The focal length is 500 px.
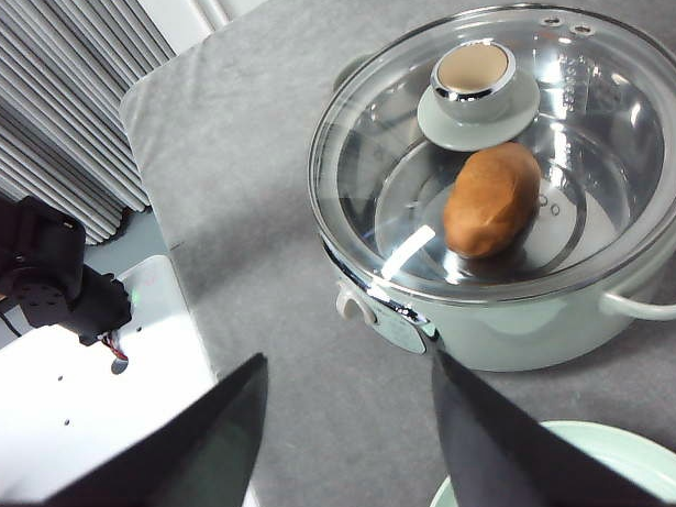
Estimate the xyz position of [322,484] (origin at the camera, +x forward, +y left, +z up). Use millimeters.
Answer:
(380, 12, -175)

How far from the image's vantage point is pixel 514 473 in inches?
2.98

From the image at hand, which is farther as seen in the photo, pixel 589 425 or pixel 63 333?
pixel 63 333

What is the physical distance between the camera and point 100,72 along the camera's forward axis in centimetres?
135.1

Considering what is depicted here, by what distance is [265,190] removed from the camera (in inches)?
21.60

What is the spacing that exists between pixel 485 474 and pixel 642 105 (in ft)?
1.022

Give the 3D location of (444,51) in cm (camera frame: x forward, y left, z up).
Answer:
(37.1, -8.0, 15.1)

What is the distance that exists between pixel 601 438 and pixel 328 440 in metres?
0.195

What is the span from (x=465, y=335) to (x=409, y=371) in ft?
0.360

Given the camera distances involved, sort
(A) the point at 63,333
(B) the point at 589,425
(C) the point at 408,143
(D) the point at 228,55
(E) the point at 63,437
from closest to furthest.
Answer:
(B) the point at 589,425 < (C) the point at 408,143 < (E) the point at 63,437 < (A) the point at 63,333 < (D) the point at 228,55

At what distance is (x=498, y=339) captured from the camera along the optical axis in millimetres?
297

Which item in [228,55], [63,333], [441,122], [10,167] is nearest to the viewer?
[441,122]

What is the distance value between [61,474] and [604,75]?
1.807 feet

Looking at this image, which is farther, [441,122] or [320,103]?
[320,103]

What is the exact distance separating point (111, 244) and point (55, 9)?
0.762m

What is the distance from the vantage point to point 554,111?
0.382m

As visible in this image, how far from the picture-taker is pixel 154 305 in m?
0.520

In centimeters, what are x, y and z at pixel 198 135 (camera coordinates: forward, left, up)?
(63.3, 17.6, 14.9)

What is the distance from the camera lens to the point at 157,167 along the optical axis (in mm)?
627

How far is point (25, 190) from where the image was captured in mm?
1464

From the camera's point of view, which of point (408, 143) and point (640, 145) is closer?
point (640, 145)

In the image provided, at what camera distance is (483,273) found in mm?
370

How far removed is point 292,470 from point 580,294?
257mm
